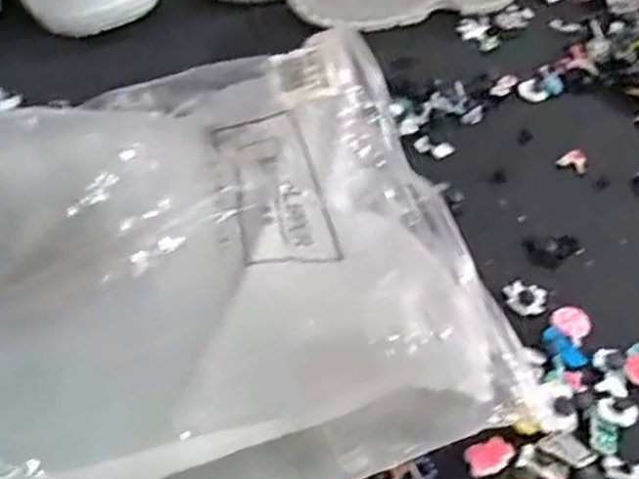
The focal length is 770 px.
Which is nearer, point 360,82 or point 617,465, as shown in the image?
point 617,465

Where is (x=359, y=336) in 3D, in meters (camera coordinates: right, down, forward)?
(0.021, 0.051, 0.397)

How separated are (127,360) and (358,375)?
11.2 cm

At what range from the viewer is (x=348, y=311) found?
404 millimetres

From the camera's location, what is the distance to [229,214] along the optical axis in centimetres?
44.6

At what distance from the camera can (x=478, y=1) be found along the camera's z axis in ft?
2.407

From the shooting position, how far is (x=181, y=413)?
367 mm

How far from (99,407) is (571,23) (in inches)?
22.12

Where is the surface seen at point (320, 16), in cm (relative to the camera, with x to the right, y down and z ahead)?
(0.4, -19.4, 69.1)

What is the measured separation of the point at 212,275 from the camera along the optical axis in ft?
1.375

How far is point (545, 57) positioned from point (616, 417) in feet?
1.266

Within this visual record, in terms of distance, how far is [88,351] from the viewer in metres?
0.401

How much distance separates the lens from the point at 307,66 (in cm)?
49.0

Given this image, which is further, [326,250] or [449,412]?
[326,250]

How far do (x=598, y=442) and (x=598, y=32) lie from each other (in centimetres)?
43.8

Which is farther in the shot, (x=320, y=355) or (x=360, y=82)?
(x=360, y=82)

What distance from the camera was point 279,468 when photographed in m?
0.374

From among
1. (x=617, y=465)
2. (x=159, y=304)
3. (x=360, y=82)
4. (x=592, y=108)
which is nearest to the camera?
(x=617, y=465)

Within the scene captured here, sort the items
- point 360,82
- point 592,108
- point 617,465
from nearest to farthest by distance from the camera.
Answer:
1. point 617,465
2. point 360,82
3. point 592,108

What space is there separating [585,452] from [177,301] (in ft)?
0.742

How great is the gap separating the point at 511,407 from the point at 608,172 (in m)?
0.259

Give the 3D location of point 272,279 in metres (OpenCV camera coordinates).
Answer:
(-0.024, 0.022, 0.418)

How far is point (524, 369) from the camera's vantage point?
40.0 cm
